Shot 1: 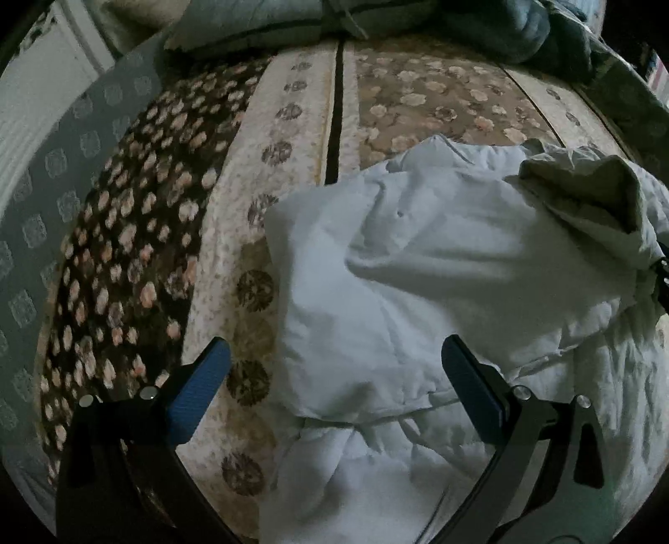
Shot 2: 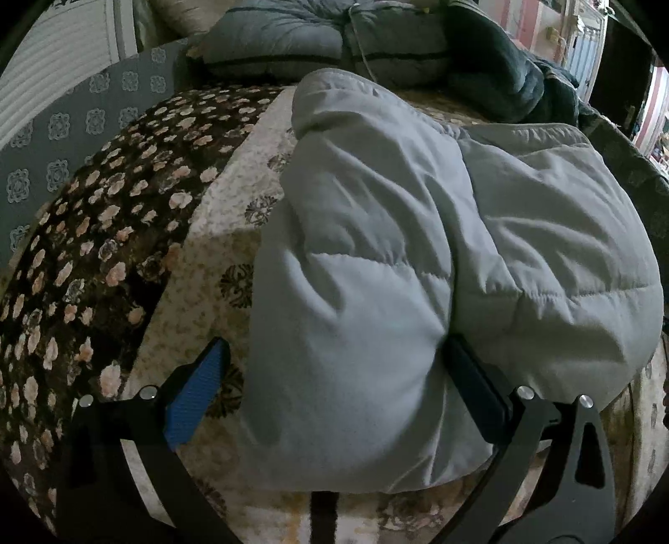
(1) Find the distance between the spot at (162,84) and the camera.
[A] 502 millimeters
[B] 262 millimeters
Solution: A
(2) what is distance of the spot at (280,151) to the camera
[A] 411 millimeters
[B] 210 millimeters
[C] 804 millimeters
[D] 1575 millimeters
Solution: A
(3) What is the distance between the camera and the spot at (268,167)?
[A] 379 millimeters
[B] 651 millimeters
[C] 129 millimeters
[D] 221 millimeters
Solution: A
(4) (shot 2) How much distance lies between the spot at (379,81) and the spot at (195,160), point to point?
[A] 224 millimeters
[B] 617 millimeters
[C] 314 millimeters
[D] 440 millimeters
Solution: B
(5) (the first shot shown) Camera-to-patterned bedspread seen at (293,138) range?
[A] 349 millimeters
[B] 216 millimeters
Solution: A
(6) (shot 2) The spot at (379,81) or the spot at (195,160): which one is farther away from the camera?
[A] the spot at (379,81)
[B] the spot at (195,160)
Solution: A
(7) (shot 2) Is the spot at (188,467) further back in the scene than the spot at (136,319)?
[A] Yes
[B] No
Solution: B
